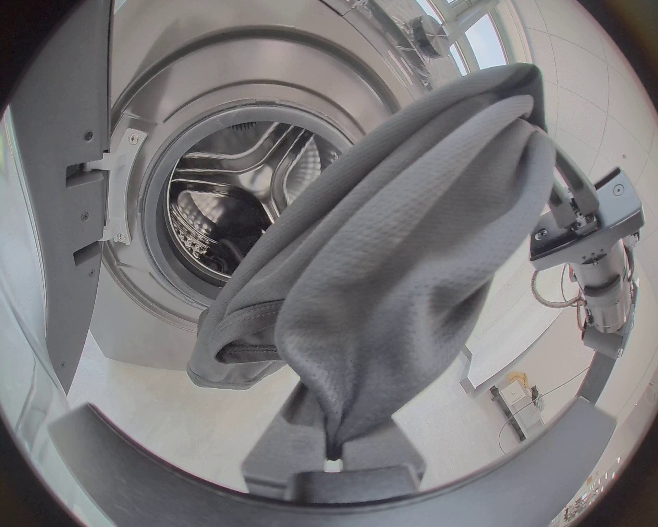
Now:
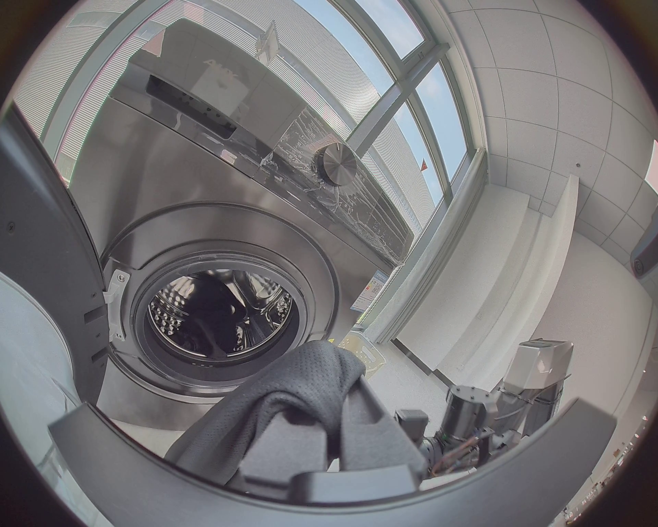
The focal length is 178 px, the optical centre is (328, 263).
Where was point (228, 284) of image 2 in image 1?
[264, 203]
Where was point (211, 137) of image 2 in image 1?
out of view
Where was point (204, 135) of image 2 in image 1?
out of view
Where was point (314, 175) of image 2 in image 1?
[410, 36]
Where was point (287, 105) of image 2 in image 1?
out of view
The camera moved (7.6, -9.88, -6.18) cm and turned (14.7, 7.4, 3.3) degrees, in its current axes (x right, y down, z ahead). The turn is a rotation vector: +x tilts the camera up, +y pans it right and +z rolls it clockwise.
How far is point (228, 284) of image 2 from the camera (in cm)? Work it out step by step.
Same point in image 1: (264, 203)
Lens distortion: too large to triangulate
Depth by eye ≈ 52.8 cm
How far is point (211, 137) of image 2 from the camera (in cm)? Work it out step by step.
Same point in image 1: out of view, so can't triangulate
Depth by eye ≈ 14.2 cm
